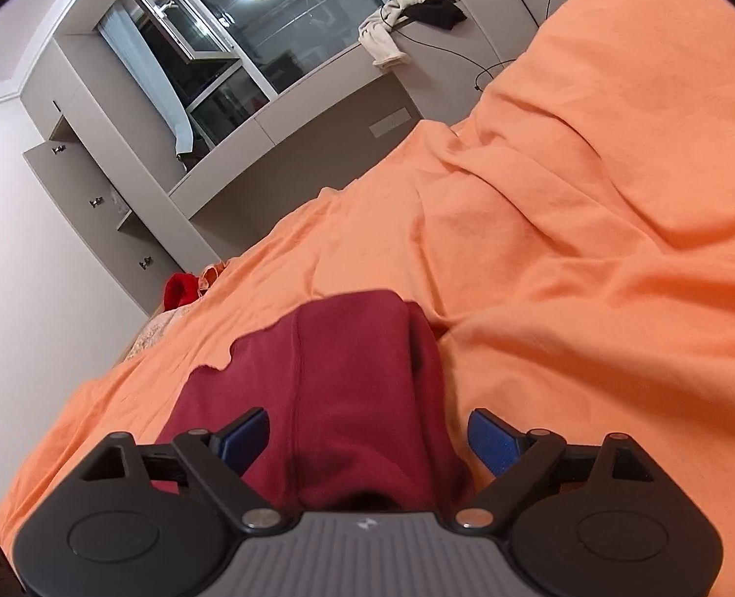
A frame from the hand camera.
Question: How much distance separates the camera from the point at (116, 151)?
Answer: Approximately 5.5 ft

Question: What is the distance between the camera and the point at (622, 408)?
Answer: Approximately 0.4 ft

Question: Which sits closer to the camera, the point at (210, 99) or the point at (65, 274), in this frame?
Answer: The point at (65, 274)

Question: Please give distance of the point at (98, 428) from the point at (170, 146).
Answer: Approximately 6.7 ft

Question: Need depth of the point at (170, 146) from the camera.
Answer: Approximately 6.6 ft

Question: I want to know how far the point at (116, 151) is from the point at (65, 274).
Answer: Approximately 2.6 ft

